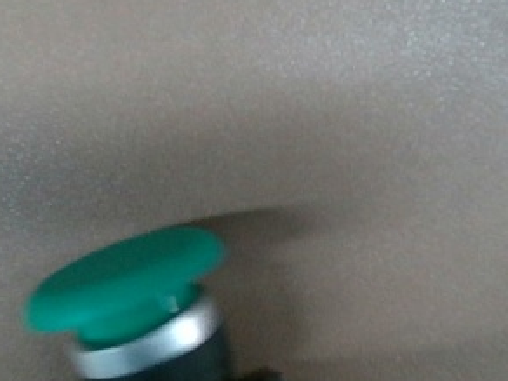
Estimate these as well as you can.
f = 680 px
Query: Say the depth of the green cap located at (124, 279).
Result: roughly 12.2 centimetres
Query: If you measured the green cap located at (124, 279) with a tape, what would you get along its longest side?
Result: roughly 3.8 centimetres
